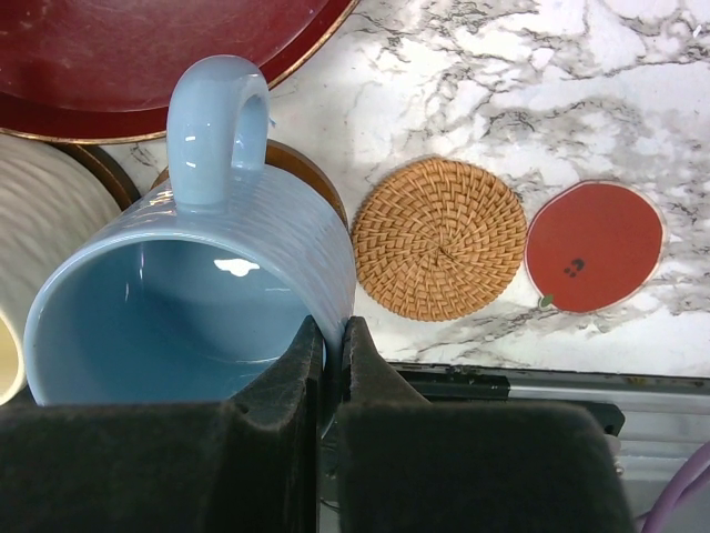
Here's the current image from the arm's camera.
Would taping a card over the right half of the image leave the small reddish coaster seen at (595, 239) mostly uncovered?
No
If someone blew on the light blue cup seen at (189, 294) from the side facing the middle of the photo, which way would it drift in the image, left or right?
Left
